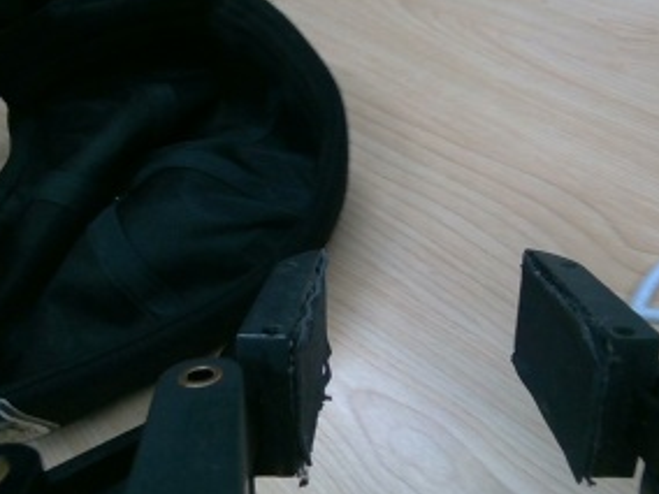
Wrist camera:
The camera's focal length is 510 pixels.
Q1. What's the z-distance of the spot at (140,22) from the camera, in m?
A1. 0.254

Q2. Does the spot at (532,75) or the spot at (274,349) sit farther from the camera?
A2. spot at (532,75)

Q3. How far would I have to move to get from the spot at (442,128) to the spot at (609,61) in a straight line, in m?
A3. 0.109

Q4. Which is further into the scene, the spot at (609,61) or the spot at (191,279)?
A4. spot at (609,61)

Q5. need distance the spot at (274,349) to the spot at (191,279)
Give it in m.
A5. 0.147

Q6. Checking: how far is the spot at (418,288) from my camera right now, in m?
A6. 0.196

